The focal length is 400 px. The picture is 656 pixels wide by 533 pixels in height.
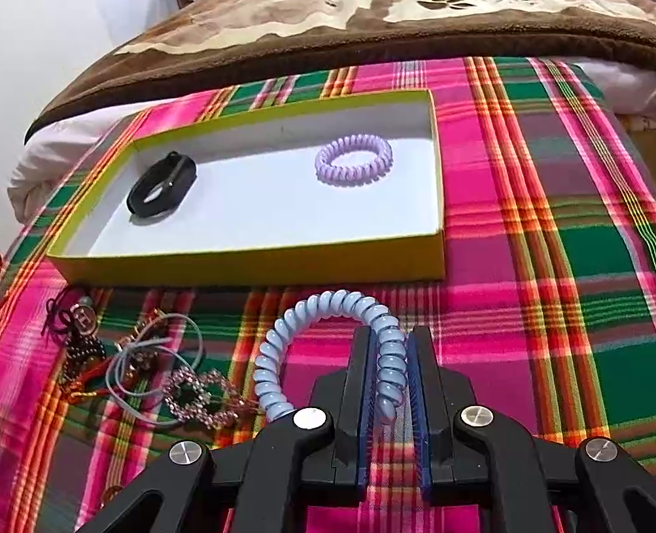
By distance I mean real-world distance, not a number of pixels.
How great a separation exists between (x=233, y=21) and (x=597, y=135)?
3.081 ft

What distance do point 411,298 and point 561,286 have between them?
3.00 inches

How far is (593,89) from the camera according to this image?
0.899ft

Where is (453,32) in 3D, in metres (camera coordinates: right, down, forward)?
(0.159, -0.311, 0.451)

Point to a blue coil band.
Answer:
(324,310)

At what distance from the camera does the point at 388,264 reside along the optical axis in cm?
19.2

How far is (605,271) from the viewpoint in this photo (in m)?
0.17

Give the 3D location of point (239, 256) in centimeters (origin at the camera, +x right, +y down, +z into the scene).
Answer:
(-4.5, -0.5, 20.1)

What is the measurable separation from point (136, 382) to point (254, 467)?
16.8 cm

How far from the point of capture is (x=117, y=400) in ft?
0.59

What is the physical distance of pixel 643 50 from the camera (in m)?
0.36

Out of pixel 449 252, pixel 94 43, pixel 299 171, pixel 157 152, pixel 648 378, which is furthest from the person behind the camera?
pixel 94 43

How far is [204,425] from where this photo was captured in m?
0.18

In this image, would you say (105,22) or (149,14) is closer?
(105,22)

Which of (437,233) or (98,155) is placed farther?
(98,155)

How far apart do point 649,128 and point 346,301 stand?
581 mm

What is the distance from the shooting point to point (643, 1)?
61.8 centimetres

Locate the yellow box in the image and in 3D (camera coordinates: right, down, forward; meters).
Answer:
[260,257], at (-0.034, -0.004, 0.200)

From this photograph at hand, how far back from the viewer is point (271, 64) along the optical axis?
1.756 feet
